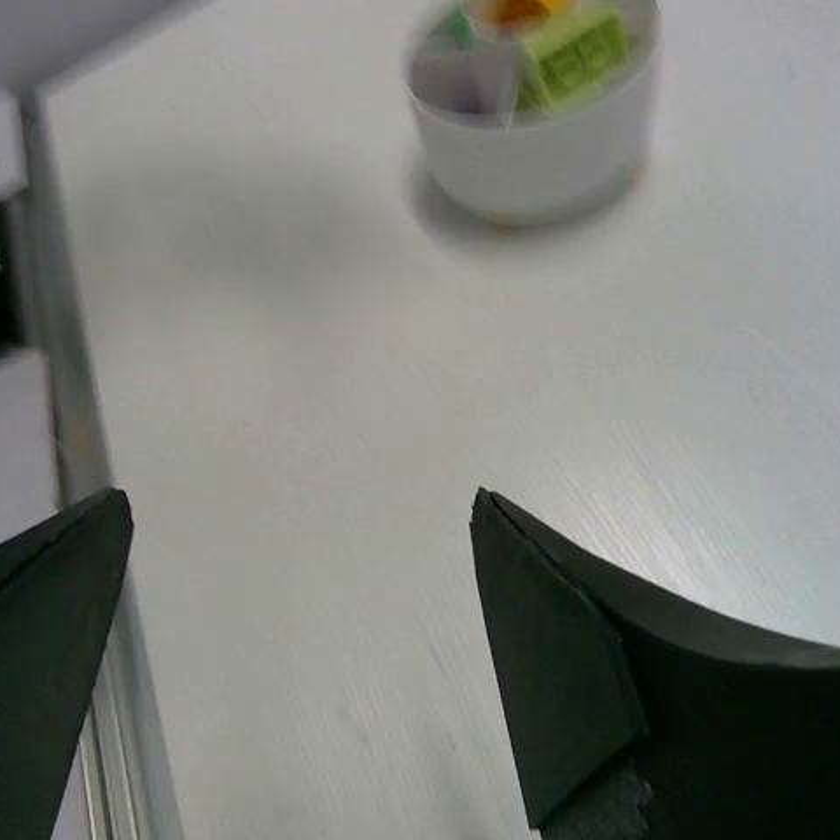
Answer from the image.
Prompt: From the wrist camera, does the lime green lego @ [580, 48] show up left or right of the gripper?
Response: right

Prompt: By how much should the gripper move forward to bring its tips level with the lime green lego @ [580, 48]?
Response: about 30.3 cm

